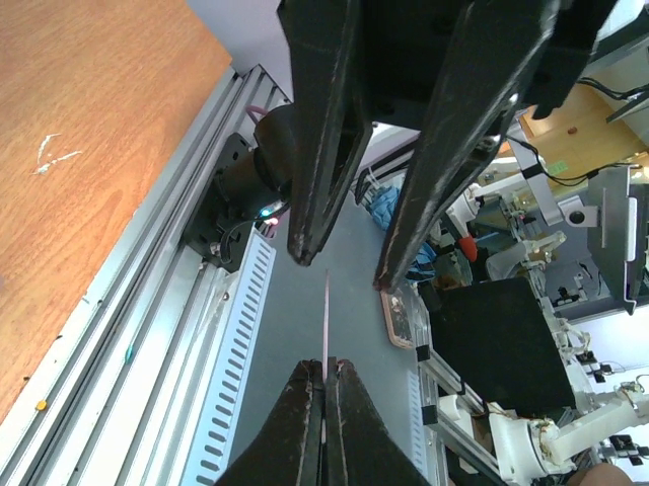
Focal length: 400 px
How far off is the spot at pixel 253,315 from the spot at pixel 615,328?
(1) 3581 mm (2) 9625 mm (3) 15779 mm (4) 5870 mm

(1) 3581 mm

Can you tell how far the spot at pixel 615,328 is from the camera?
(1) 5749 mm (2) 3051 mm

(2) 3051 mm

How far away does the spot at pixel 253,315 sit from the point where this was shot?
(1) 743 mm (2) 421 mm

(2) 421 mm

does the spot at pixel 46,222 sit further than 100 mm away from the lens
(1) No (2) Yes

(2) Yes

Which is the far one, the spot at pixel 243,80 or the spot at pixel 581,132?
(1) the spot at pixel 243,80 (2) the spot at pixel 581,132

(2) the spot at pixel 581,132

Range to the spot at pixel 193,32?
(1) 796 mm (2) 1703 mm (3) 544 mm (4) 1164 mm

(3) 544 mm

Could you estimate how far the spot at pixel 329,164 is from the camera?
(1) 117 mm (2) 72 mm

(1) 117 mm

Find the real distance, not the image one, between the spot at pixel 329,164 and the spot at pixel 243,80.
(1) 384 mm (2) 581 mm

(2) 581 mm

